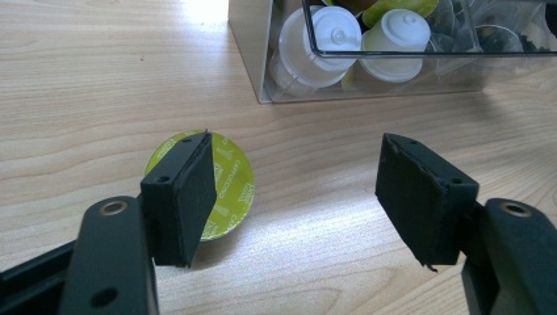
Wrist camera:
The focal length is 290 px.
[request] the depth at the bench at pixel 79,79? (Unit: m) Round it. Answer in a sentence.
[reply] The range from the camera to the bench at pixel 79,79 is 0.20m.
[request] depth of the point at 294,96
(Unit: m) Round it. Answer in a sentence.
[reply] The scene depth at the point at 294,96 is 0.22m.
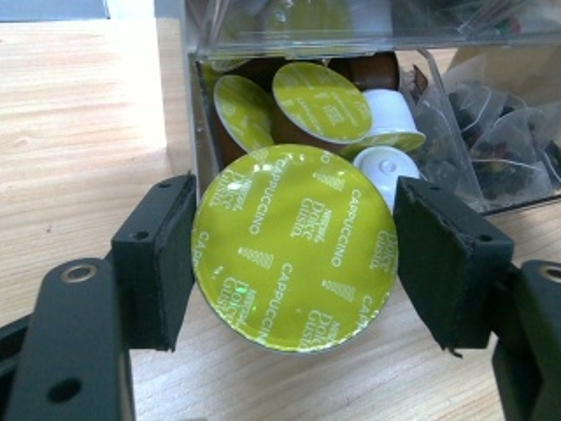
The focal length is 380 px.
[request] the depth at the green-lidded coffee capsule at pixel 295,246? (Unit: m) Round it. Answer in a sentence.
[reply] The range from the camera to the green-lidded coffee capsule at pixel 295,246 is 0.09m.
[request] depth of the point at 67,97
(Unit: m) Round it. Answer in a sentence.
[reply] The scene depth at the point at 67,97 is 0.32m.
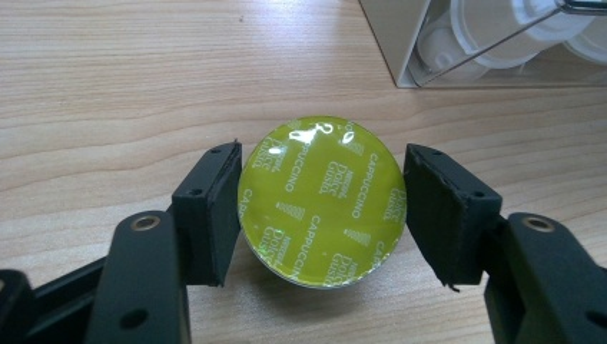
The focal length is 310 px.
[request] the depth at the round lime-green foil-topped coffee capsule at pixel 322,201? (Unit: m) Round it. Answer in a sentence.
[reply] The range from the camera to the round lime-green foil-topped coffee capsule at pixel 322,201 is 0.09m.
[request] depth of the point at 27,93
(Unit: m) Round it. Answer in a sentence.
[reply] The scene depth at the point at 27,93 is 0.14m.
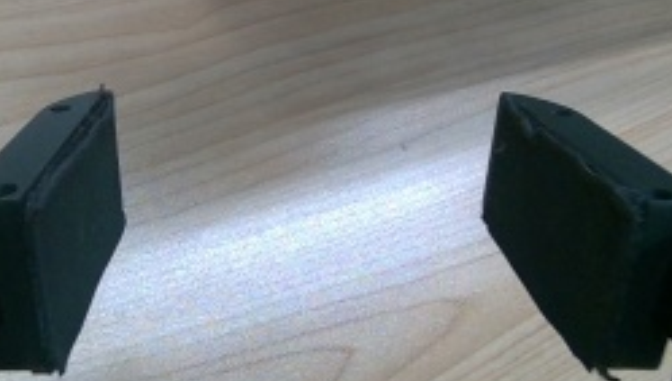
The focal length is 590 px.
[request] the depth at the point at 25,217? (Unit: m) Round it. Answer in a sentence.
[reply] The range from the camera to the point at 25,217 is 0.07m.
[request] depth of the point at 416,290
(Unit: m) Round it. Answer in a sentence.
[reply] The scene depth at the point at 416,290 is 0.18m.
